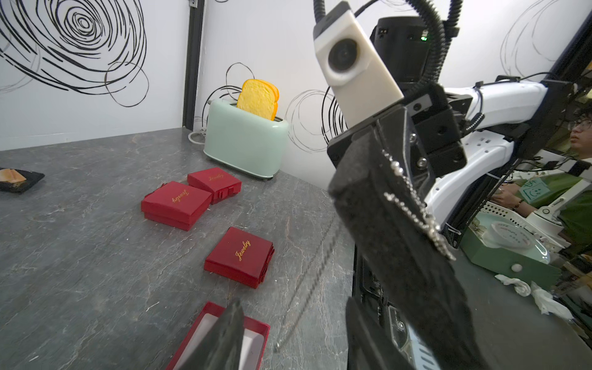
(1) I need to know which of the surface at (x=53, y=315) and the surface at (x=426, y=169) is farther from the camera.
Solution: surface at (x=53, y=315)
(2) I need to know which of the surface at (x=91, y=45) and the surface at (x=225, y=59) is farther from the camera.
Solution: surface at (x=225, y=59)
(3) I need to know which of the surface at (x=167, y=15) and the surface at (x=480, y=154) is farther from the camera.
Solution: surface at (x=167, y=15)
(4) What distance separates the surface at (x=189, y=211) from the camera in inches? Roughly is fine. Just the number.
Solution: 14
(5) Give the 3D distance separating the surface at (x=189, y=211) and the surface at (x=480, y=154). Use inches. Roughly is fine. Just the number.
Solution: 20
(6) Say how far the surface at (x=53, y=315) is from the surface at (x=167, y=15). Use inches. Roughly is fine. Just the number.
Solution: 29
